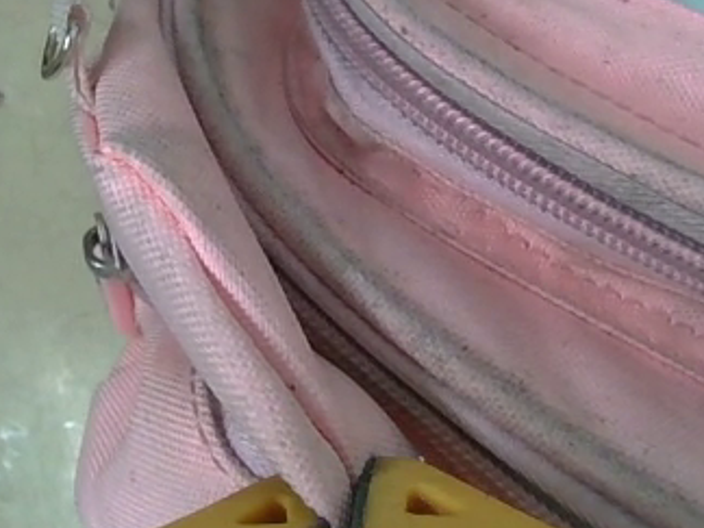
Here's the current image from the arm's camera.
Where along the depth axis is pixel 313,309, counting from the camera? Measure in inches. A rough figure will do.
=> Depth: 5 inches.
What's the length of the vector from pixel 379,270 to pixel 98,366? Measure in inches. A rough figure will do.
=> About 9 inches.
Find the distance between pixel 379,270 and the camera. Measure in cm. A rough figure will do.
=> Pixel 379,270 sits about 12 centimetres away.
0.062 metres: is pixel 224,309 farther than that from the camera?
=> yes
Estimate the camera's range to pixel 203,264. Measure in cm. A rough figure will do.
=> It's 10 centimetres away.
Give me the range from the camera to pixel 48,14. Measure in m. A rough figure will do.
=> Roughly 0.40 metres from the viewpoint.
